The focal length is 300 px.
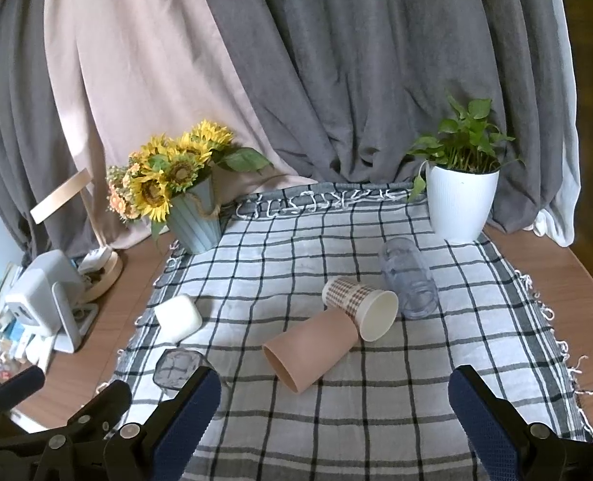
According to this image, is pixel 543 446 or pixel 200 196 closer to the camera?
pixel 543 446

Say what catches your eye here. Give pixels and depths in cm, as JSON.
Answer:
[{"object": "paper cup", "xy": [362, 305], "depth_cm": 36.0}, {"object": "pink cup", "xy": [311, 350], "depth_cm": 32.4}]

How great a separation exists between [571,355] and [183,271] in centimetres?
74.1

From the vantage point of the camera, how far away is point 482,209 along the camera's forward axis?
461 millimetres

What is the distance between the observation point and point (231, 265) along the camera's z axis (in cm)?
59.7

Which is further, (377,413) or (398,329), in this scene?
(398,329)

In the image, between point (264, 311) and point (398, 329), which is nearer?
point (398, 329)

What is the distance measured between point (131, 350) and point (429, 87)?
780 mm

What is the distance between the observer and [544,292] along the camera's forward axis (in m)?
0.370

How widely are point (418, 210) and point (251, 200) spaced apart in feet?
1.322

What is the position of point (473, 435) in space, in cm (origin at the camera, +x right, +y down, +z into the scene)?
(5.8, 6.3, 6.9)

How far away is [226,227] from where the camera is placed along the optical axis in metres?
0.734

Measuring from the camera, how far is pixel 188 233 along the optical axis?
0.625 m

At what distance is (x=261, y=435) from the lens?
0.980 ft

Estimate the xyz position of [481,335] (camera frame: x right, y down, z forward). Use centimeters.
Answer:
(25.7, 12.7, 34.0)

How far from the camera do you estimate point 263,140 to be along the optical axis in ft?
2.341

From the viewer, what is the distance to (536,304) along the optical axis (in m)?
0.348

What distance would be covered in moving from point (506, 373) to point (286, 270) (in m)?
0.408
